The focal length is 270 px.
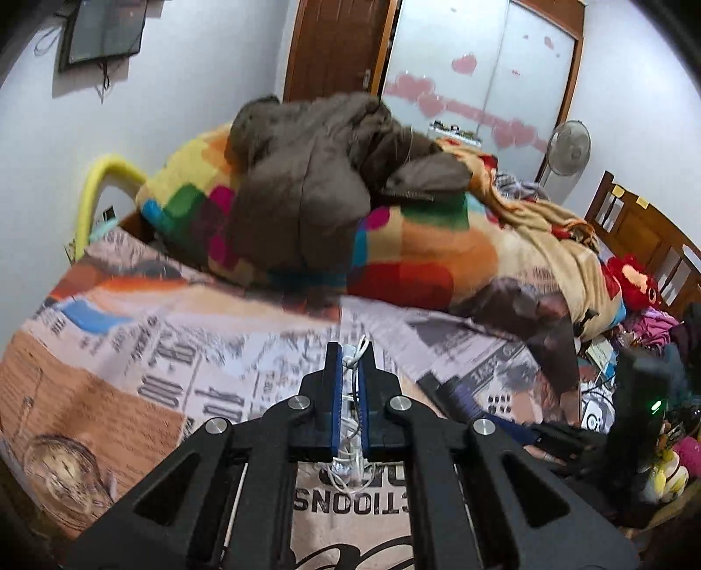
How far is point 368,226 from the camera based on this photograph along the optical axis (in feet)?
1.372

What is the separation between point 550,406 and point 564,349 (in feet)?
0.345

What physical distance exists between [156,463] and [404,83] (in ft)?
7.075

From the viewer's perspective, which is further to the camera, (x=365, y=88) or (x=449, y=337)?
(x=365, y=88)

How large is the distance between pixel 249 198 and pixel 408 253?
25.4 cm

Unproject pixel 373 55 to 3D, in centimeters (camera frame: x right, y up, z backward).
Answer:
(20.2, 208.5, -180.5)

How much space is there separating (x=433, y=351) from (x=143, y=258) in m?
0.567

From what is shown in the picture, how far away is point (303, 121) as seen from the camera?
380mm

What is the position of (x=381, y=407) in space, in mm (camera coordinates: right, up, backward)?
(9, -39, -77)

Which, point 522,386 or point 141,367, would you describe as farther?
point 522,386

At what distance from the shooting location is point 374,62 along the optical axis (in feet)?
6.071

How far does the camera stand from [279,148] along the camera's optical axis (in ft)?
1.113

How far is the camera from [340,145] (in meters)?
0.363

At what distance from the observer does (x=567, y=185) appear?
4.535ft

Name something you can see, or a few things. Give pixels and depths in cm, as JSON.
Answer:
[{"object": "newspaper-print bedsheet", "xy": [153, 350], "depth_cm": 25.8}, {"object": "brown jacket", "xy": [306, 175], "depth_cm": 30.3}, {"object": "colourful blanket", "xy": [415, 246], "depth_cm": 42.3}]

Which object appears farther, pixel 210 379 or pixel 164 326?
pixel 164 326

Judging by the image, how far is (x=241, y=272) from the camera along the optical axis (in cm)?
46.3

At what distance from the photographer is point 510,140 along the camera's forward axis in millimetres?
1629
